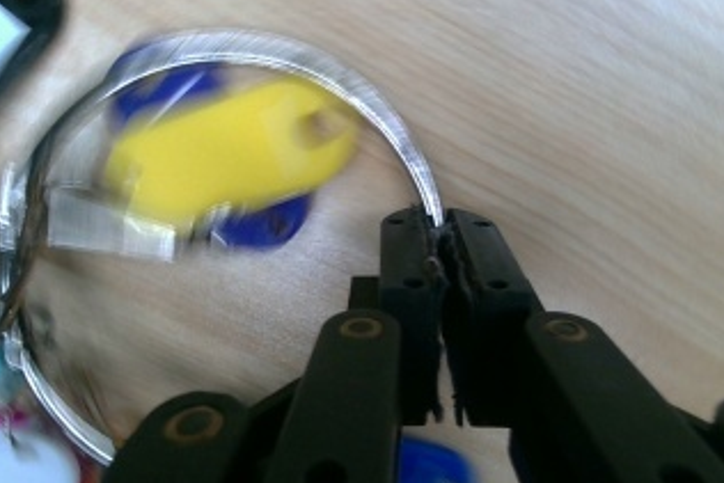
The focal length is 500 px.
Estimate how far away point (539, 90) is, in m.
0.101
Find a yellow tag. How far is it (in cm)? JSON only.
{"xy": [246, 149], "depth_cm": 9.9}
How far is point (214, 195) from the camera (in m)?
0.103
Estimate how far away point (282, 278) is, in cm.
11.2
